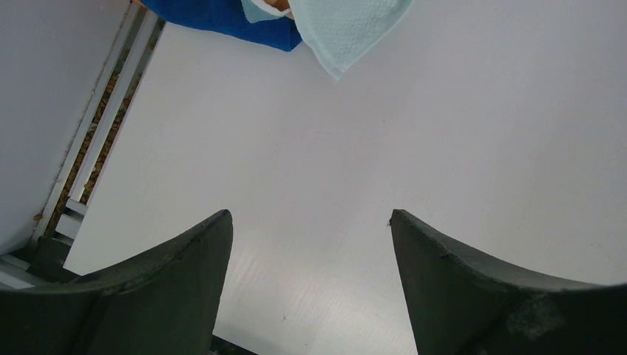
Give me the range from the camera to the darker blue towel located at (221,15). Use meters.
0.28 m from the camera.

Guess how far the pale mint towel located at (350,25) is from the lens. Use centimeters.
30 cm or so.

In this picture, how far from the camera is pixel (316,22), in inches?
Roughly 11 in.

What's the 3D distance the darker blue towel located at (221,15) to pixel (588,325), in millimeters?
Around 318 mm.

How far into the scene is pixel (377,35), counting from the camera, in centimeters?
Approximately 30 cm.

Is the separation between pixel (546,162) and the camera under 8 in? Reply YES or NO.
NO.

